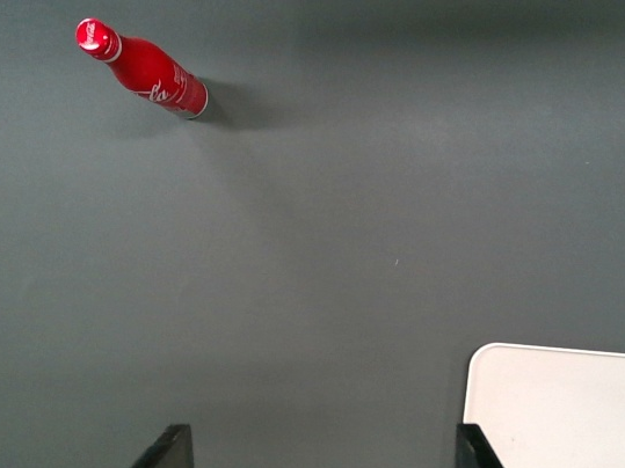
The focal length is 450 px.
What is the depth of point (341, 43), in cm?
52.6
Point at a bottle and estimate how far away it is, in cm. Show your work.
Position in the image: (142, 66)
Endpoints: (128, 88), (155, 44)
Span in pixels = √((155 − 128)² + (88 − 44)²) = 52 px
Real span ≈ 5.0 cm
Distance = focal length × real span / span in pixels = 450 × 5.0 / 52 = 43.3 cm
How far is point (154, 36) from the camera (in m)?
0.535
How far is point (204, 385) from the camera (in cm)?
57.7
